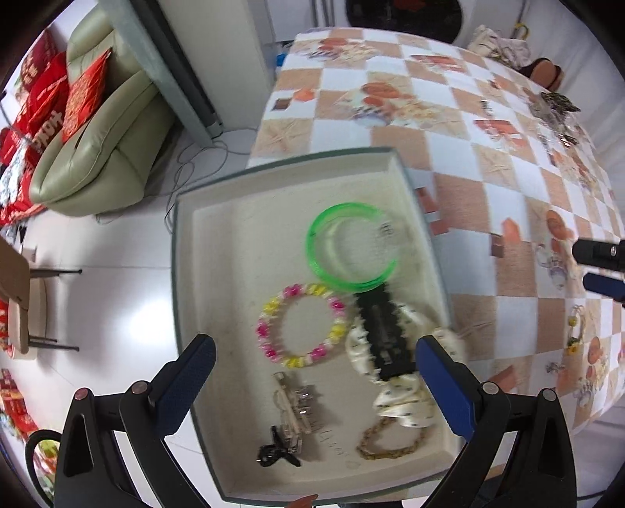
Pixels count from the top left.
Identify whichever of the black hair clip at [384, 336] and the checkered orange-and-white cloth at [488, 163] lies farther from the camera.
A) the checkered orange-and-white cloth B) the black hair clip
A
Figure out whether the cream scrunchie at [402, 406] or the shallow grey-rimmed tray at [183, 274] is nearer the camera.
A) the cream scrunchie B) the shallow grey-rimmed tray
A
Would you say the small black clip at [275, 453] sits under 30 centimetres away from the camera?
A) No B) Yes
B
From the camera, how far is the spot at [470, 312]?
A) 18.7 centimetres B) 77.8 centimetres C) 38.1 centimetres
A
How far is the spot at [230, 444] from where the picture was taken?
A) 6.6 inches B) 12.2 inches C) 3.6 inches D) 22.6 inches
A
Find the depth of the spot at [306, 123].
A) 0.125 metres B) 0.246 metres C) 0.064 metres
B
